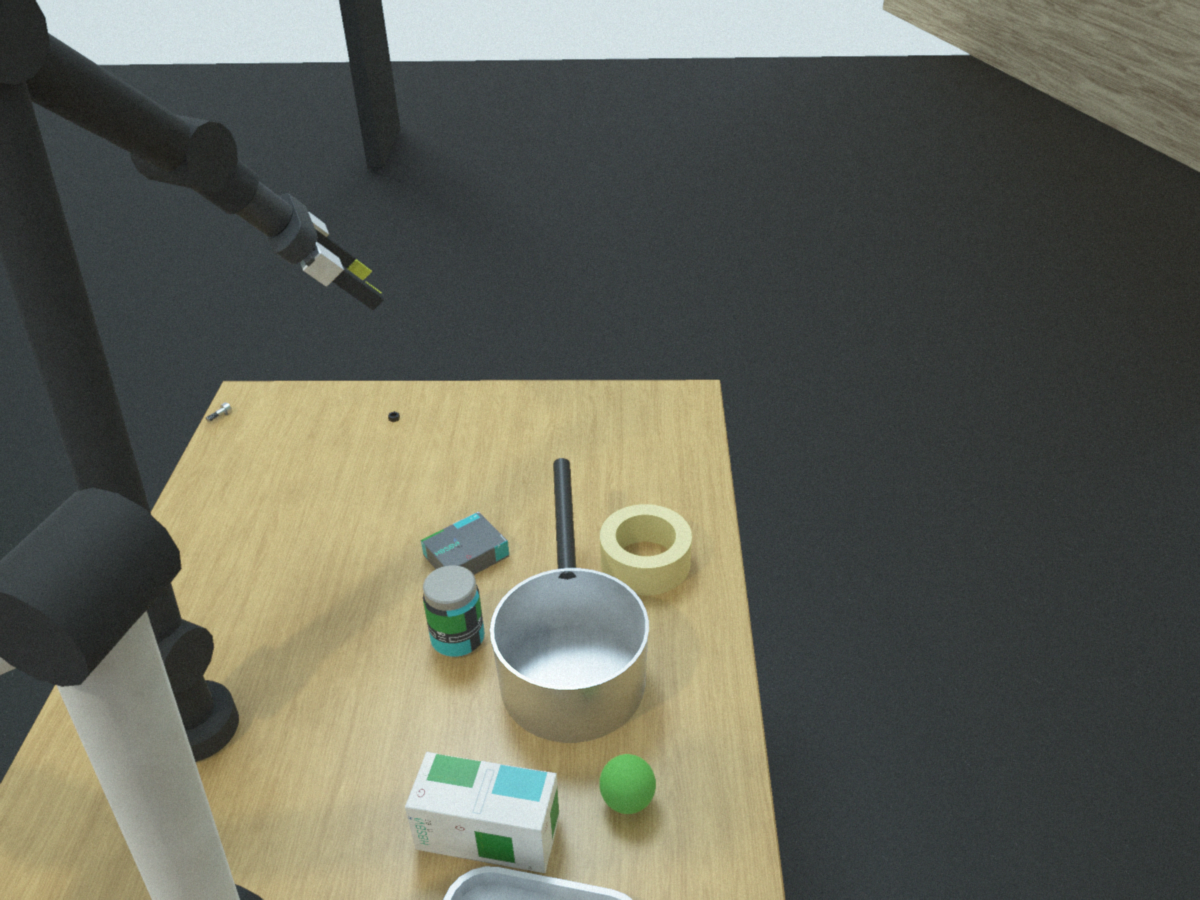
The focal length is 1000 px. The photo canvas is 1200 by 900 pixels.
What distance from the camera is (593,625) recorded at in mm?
1187

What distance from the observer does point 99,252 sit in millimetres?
3597

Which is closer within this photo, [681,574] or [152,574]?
[152,574]

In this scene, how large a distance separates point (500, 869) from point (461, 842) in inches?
1.82

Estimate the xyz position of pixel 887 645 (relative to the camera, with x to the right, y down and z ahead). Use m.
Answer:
(0.611, 0.416, 2.119)

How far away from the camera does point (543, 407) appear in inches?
60.81

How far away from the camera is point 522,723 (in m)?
1.08

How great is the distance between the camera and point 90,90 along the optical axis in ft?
2.56

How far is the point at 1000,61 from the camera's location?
194.58 inches

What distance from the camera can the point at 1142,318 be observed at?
10.238 feet

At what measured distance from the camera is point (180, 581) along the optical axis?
4.156ft

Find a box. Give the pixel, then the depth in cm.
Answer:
(484, 811), 92.4 cm

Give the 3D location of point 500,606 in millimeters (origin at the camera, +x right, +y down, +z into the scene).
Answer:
(-109, 172, 1096)

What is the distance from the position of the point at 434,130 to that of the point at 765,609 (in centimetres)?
308.1

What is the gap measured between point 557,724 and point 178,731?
0.51 m

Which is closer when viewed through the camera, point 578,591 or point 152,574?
point 152,574

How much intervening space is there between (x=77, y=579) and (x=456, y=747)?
650mm
